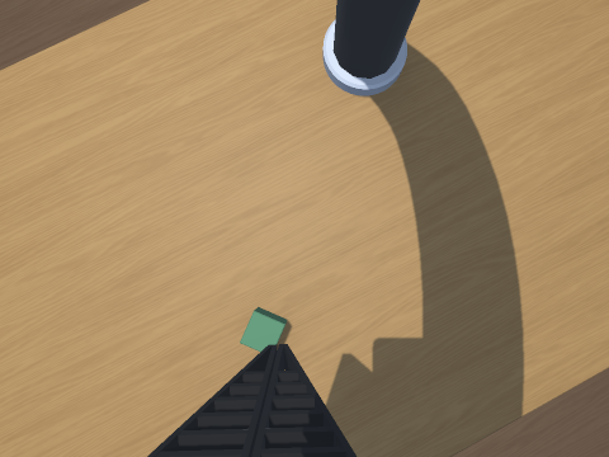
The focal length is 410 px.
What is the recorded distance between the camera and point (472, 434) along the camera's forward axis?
1.354ft

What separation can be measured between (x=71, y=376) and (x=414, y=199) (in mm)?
399

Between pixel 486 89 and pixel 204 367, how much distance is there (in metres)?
0.42

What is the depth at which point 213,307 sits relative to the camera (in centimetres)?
43.1

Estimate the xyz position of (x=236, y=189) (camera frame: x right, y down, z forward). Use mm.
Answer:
(-72, -41, 440)

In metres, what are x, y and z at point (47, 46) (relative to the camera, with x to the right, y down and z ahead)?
(-0.869, -0.618, 1.433)

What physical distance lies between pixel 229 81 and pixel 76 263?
250 millimetres

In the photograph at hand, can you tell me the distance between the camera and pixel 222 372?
16.76 inches

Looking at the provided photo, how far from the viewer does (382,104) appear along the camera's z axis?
443mm

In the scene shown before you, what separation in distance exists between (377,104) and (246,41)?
160 mm

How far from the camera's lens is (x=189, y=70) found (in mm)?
452

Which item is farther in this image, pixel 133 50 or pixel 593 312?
pixel 133 50

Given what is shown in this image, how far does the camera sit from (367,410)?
1.371 feet

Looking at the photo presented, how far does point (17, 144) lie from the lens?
451mm

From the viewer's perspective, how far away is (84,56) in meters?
0.46
